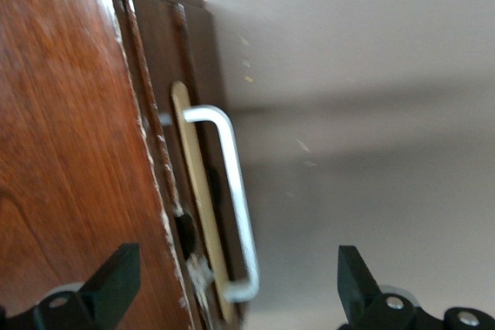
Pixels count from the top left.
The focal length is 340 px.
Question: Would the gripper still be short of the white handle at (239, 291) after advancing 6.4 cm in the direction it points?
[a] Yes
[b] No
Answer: a

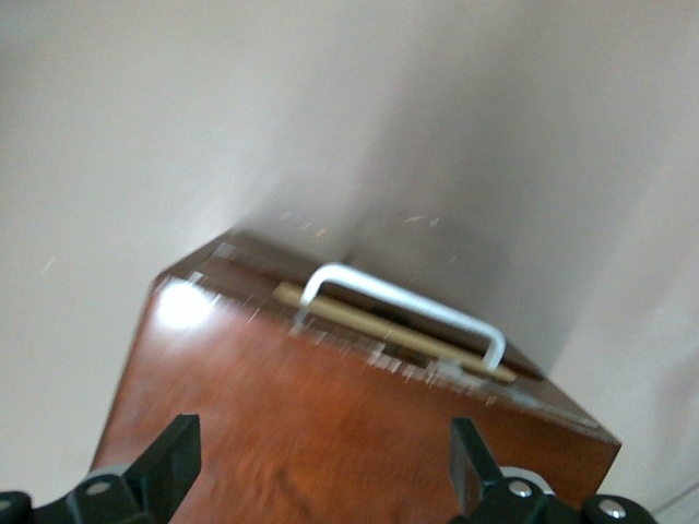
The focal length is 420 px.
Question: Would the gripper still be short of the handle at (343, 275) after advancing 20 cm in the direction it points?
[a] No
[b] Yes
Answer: a

